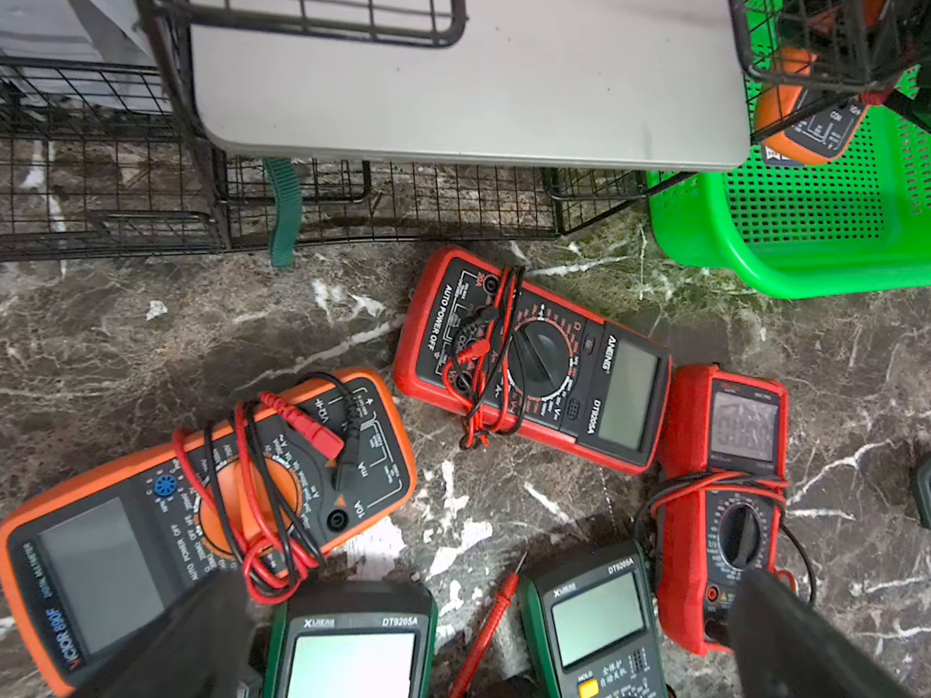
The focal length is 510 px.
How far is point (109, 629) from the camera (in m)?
0.218
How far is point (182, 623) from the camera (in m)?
0.076
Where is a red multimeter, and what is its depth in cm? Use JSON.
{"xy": [498, 342], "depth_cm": 30.3}
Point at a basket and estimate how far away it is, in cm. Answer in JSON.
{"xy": [919, 212], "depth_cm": 49.5}
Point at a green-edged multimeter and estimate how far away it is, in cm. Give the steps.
Position in the image: (351, 649)
Endpoints: (266, 668), (427, 683)
Size in pixels = sqrt((427 - 266)^2 + (683 - 668)^2) = 162 px
Physical size ≈ 8.4 cm
Distance from the camera = focal length * physical size / size in pixels = 510 * 8.4 / 162 = 26.4 cm
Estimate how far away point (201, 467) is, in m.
0.234
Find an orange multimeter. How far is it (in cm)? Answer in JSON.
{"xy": [118, 539], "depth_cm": 22.2}
